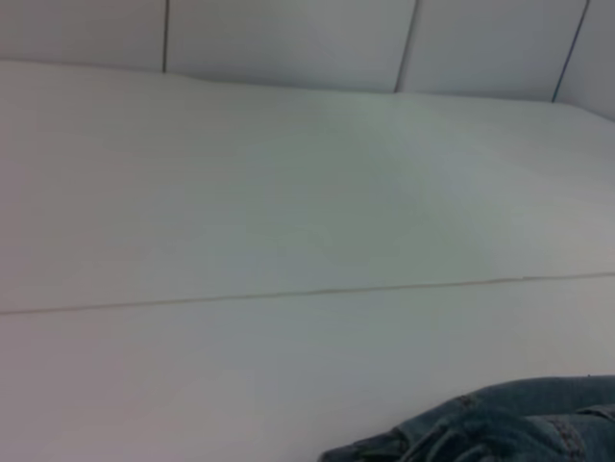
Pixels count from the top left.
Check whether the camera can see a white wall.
Yep
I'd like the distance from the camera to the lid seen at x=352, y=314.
Not in view
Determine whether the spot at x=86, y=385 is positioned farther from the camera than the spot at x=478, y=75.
Nope
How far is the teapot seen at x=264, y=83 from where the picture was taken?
Can't see any teapot
